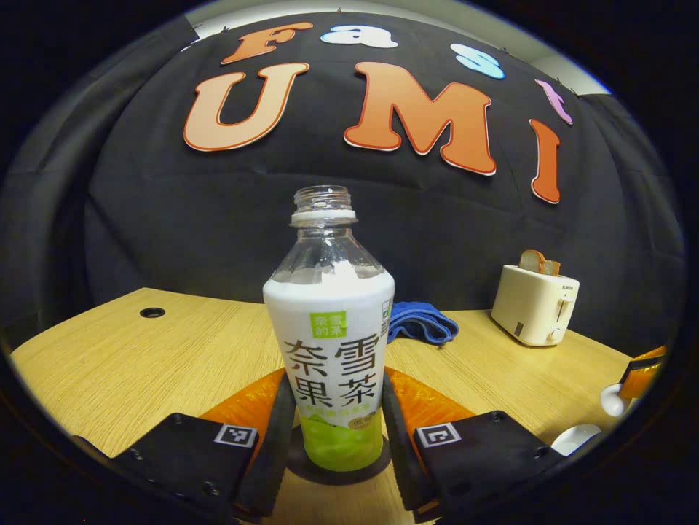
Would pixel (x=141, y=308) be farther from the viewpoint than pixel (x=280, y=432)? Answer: yes
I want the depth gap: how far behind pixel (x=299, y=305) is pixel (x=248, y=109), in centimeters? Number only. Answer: 29.6
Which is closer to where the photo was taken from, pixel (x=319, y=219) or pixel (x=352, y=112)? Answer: pixel (x=319, y=219)
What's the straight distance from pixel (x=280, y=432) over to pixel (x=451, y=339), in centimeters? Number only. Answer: 37.6
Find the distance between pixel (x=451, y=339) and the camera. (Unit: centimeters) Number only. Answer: 37.1
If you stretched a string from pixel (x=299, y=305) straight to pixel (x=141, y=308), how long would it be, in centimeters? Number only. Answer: 47.9
